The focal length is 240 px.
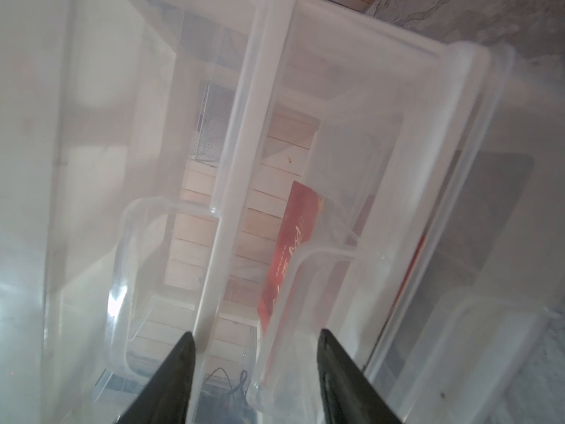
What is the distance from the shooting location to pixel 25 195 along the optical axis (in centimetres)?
7.4

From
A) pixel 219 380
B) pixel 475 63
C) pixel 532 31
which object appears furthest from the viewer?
pixel 219 380

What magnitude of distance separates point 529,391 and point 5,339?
21.5 cm

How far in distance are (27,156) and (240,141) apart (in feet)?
0.237

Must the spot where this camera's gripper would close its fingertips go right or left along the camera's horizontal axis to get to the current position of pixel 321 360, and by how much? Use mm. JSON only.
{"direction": "right", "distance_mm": 24}

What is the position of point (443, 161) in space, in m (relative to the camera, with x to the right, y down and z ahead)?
(0.056, -0.017, 0.090)

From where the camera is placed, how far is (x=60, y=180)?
7.8 centimetres

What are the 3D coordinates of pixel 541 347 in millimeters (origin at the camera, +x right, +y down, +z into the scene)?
(103, 51, 108)

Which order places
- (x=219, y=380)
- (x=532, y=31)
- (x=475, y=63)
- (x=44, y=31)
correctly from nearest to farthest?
(x=44, y=31)
(x=475, y=63)
(x=532, y=31)
(x=219, y=380)

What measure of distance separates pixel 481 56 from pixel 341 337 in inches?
4.43

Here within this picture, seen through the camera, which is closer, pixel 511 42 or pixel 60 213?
pixel 60 213

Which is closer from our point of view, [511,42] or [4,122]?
[4,122]

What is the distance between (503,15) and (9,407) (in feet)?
1.097

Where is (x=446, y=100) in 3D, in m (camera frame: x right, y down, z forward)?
(0.056, -0.036, 0.089)

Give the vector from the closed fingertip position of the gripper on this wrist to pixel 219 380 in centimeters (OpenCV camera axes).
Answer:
(-4.8, 9.1, 11.3)

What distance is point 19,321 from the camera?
3.37 inches

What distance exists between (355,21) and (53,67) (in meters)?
0.099

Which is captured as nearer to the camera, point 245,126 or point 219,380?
point 245,126

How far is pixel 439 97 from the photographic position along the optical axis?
9.1 centimetres

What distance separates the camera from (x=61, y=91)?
69mm

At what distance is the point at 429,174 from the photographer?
91 millimetres

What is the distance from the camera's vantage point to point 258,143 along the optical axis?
8.0 cm

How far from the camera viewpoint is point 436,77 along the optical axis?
93 mm

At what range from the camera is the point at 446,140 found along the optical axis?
0.088 metres

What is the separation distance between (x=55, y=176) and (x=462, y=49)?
0.478ft

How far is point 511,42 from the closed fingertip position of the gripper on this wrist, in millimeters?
209

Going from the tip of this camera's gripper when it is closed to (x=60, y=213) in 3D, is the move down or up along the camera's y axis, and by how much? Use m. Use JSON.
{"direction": "up", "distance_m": 0.049}
